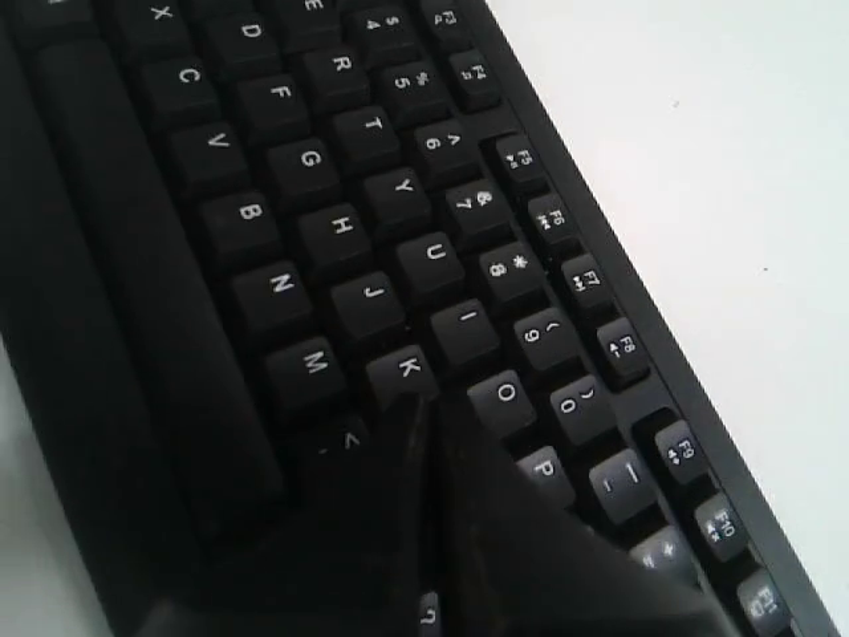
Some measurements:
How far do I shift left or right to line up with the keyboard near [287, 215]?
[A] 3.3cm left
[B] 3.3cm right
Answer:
A
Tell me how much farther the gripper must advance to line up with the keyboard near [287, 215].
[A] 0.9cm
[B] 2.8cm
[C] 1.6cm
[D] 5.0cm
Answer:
D
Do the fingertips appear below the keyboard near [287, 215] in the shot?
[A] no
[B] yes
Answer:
B
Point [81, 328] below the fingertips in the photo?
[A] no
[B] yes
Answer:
A
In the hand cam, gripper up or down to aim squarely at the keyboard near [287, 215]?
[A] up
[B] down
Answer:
A
